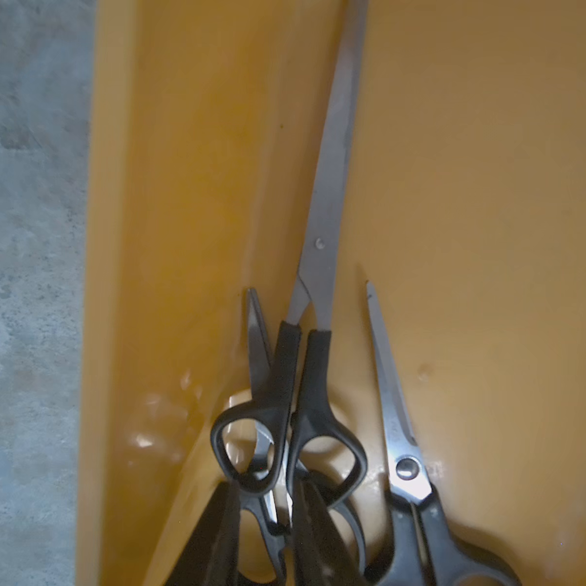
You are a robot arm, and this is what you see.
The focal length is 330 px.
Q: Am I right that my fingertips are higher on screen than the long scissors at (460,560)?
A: yes
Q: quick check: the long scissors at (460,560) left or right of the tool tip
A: right
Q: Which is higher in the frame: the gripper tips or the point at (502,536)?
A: the gripper tips
